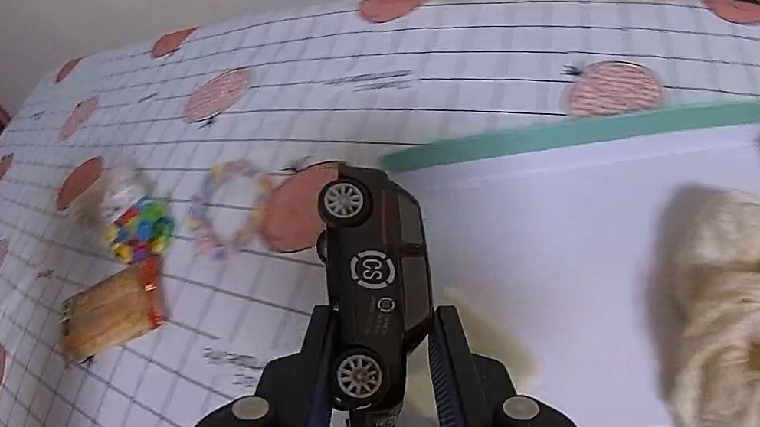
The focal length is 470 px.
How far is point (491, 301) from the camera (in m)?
0.22
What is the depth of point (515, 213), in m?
0.24
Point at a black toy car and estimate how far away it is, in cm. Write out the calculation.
Pixel: (371, 245)
Endpoints: (332, 307), (431, 296)
Size in the image = sqrt((431 - 332)^2 + (307 - 296)^2) = 100 px
Actual size: about 2.5 cm
Distance from the camera = focal length * actual size / size in the image = 470 * 2.5 / 100 = 11.8 cm
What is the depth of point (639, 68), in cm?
26.5
